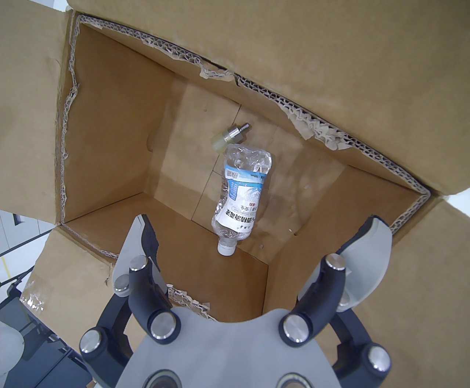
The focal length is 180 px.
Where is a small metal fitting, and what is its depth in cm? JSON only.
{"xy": [229, 137], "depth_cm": 26.4}
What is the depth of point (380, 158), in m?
0.109
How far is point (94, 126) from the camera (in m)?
0.198
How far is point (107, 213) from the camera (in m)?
0.271
